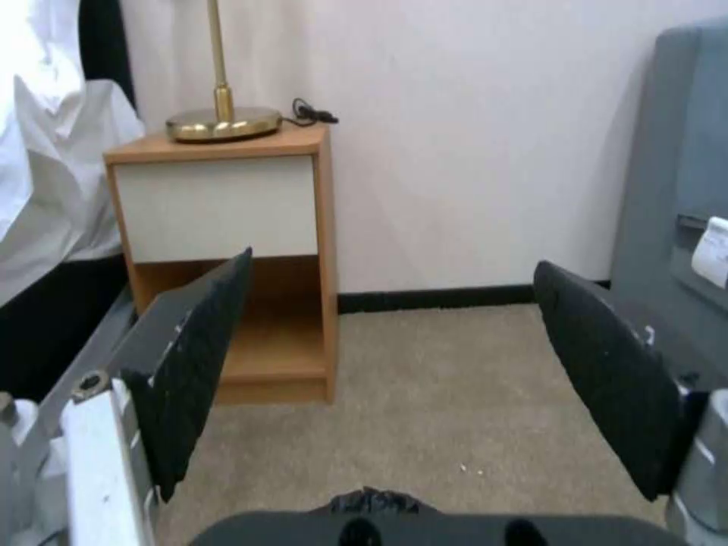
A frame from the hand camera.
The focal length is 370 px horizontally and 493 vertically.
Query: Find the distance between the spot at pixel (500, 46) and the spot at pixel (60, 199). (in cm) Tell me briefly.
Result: It comes to 95.0 cm.
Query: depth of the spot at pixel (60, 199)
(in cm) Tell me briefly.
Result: Depth: 50.0 cm.
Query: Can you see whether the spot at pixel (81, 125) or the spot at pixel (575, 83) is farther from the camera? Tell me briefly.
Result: The spot at pixel (575, 83) sits farther back.
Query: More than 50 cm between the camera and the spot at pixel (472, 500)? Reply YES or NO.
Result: YES
